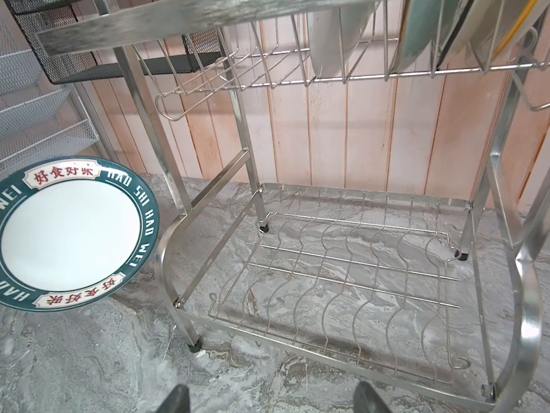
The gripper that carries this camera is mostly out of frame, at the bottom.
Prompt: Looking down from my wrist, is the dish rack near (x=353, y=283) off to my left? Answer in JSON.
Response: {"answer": false}

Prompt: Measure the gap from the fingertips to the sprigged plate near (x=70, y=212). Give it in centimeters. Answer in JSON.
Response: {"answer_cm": 37.6}

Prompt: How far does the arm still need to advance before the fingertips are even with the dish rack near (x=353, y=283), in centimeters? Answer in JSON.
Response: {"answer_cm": 28.8}

